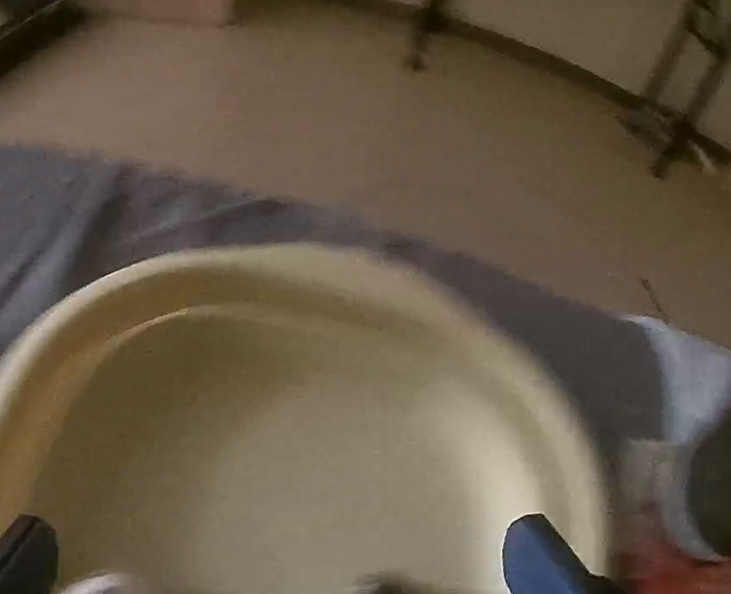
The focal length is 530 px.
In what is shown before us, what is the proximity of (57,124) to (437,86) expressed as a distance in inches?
37.80

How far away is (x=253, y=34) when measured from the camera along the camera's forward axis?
4.289 ft

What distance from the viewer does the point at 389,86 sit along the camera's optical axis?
4.256 ft

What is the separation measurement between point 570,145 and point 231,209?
1348 mm

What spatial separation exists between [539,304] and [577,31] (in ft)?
5.741

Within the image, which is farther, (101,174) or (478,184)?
(478,184)

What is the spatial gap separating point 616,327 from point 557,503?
15.5 cm

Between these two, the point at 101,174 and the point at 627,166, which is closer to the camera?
the point at 101,174

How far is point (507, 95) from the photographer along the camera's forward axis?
1.449 metres

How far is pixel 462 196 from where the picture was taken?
1.105 meters

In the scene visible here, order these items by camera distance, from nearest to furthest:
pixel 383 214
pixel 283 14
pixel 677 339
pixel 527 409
pixel 527 409 → pixel 677 339 → pixel 383 214 → pixel 283 14

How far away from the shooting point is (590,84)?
1724mm

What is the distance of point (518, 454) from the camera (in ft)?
0.710

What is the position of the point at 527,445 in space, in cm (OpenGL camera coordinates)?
(7.3, -6.2, -21.7)

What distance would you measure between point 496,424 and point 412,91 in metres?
1.245

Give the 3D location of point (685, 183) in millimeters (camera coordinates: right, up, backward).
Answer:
(1105, 427, -1529)

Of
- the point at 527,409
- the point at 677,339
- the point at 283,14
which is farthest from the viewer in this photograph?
the point at 283,14

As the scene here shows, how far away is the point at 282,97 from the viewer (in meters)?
1.144

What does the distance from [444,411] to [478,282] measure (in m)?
0.103

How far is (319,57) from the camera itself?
4.269 feet

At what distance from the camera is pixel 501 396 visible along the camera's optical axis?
225 mm

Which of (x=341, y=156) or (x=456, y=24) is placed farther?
(x=456, y=24)

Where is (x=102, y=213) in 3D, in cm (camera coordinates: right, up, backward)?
(-14.5, 5.2, -26.8)
